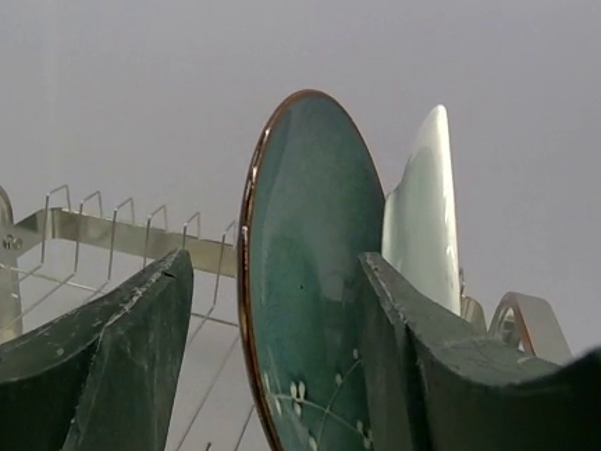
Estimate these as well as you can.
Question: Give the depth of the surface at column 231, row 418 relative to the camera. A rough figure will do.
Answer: 63 cm

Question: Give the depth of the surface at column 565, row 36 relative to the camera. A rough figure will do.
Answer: 43 cm

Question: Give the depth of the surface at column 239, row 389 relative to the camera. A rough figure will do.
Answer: 62 cm

